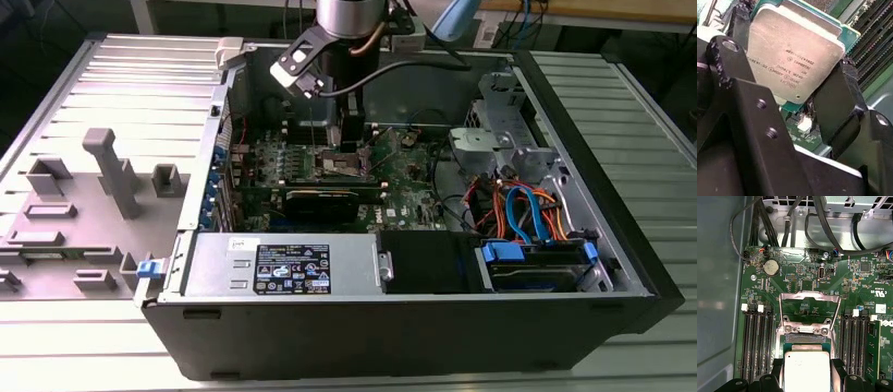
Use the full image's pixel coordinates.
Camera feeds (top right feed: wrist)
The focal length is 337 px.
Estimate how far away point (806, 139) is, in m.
0.26
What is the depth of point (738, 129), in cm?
8.0
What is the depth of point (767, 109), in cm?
8.7
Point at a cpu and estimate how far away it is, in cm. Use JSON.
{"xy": [795, 49], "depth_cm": 14.4}
